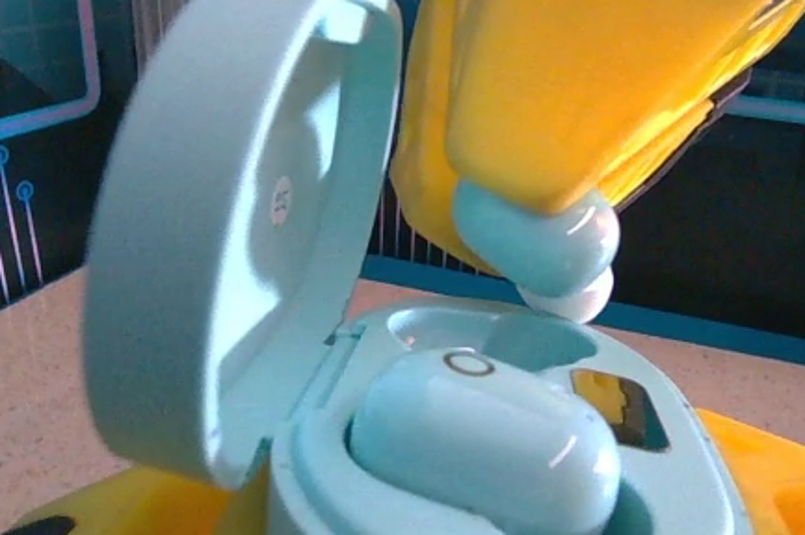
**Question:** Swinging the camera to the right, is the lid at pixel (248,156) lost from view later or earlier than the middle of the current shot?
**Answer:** earlier

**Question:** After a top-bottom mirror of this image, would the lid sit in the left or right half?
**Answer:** left

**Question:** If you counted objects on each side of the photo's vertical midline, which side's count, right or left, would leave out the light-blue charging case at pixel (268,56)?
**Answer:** right

